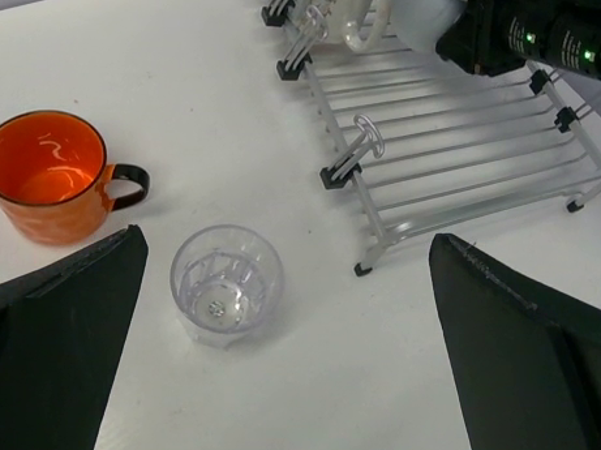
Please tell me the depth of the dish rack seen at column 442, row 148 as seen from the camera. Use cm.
61.1 cm.
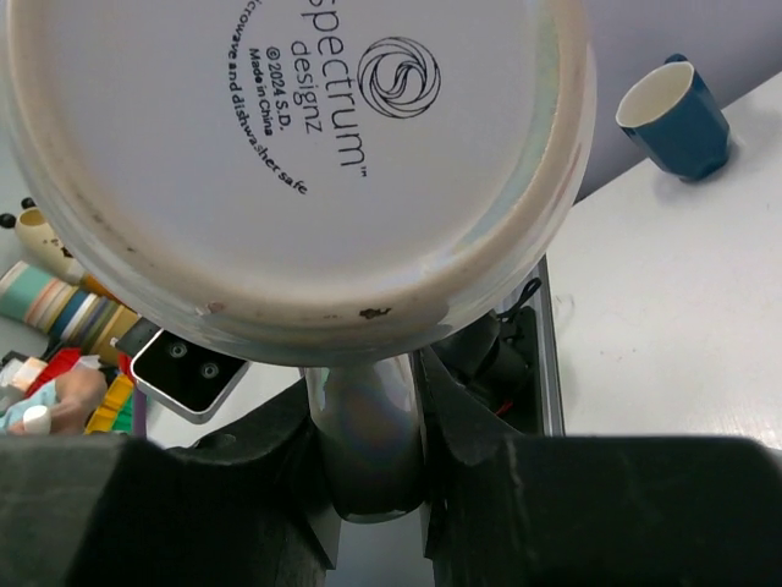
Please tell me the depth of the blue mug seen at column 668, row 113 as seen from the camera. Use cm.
46.6 cm.
